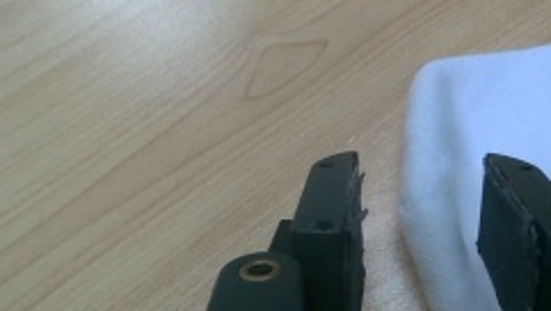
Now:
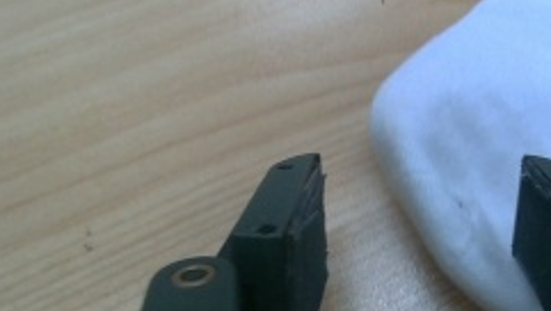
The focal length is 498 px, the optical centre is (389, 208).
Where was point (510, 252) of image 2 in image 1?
moved
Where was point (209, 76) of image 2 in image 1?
out of view
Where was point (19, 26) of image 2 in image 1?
out of view
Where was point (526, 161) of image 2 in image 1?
on the gripper
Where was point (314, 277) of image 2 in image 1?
on the gripper
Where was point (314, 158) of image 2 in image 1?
on the gripper
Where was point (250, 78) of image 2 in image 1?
out of view
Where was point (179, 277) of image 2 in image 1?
on the gripper
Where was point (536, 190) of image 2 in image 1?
on the gripper
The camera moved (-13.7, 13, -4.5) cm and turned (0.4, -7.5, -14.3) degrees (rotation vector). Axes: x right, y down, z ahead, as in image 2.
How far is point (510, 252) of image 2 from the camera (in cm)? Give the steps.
Match in image 1: it moved, so can't triangulate
Estimated depth ~ 9.8 cm
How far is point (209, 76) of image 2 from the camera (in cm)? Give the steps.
Match in image 1: out of view, so can't triangulate
Estimated depth ~ 14.1 cm
